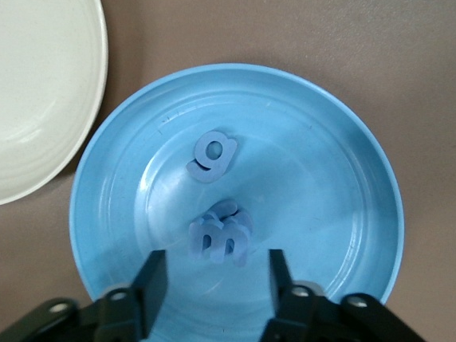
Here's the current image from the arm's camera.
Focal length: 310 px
The horizontal and vertical correction to target the blue plate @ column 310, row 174 is 2.3 inches to the right and 1.6 inches up.
From the lens, the blue plate is about 7.7 inches away.
